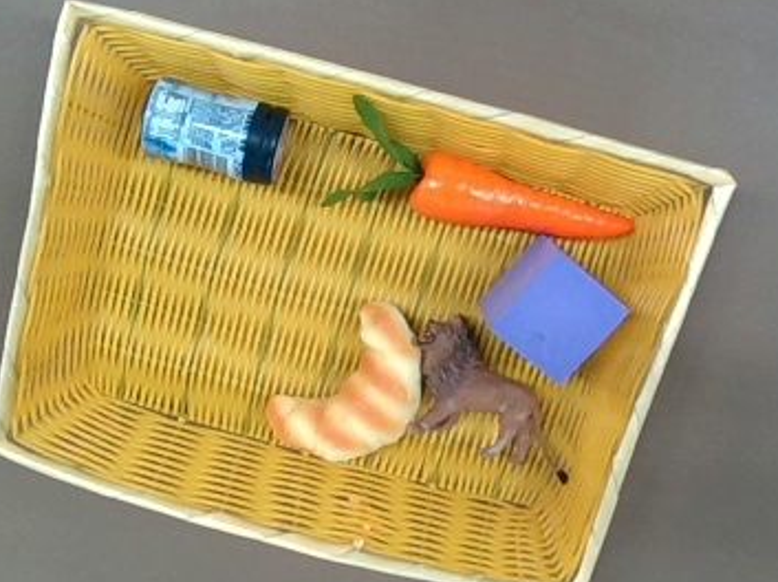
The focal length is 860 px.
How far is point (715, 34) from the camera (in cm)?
52.7
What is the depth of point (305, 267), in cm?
55.7
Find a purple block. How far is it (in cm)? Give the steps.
Pixel: (547, 307)
Opposite edges: (508, 271), (594, 350)
Size in the image = sqrt((594 - 508)^2 + (350 - 271)^2) = 117 px
Physical size: about 7.1 cm
Depth = focal length * physical size / size in the image = 860 * 7.1 / 117 = 52.2 cm
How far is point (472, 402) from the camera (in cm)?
54.9
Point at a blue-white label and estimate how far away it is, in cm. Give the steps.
Pixel: (195, 128)
Opposite edges: (147, 113), (245, 139)
Size in the image = sqrt((245 - 147)^2 + (139 - 113)^2) = 101 px
Physical size: about 5.8 cm
Depth = focal length * physical size / size in the image = 860 * 5.8 / 101 = 49.4 cm
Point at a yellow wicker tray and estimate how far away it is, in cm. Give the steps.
Pixel: (186, 294)
Opposite edges: (28, 230), (651, 398)
Size in the image = sqrt((651 - 28)^2 + (398 - 230)^2) = 645 px
Physical size: about 37.9 cm
Depth = focal length * physical size / size in the image = 860 * 37.9 / 645 = 50.5 cm
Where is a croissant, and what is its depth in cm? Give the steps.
Pixel: (347, 426)
Opposite edges: (304, 449), (413, 340)
Size in the image = sqrt((413 - 304)^2 + (449 - 340)^2) = 154 px
Physical size: about 10.2 cm
Depth = focal length * physical size / size in the image = 860 * 10.2 / 154 = 57.0 cm
